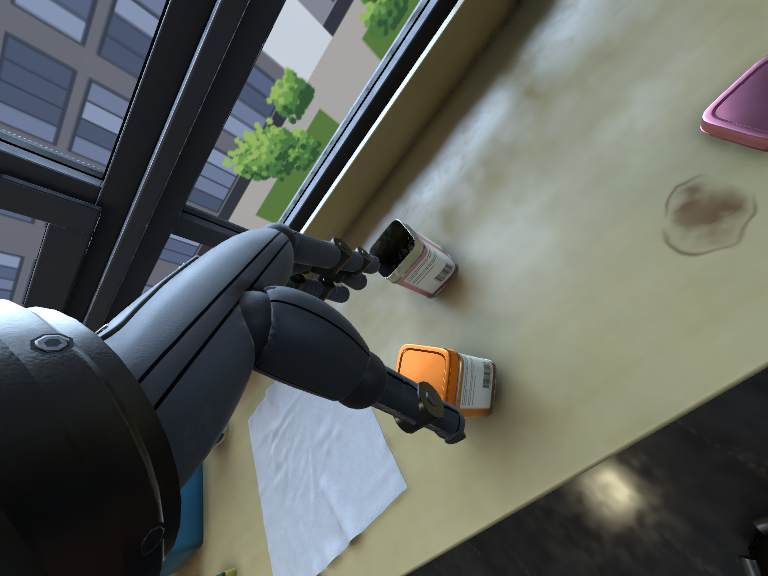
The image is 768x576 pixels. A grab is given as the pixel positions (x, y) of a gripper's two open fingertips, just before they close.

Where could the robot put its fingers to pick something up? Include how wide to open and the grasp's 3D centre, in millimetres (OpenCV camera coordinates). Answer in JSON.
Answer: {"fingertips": [[396, 289], [429, 238]], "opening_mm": 89, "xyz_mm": [42, -35, 441]}

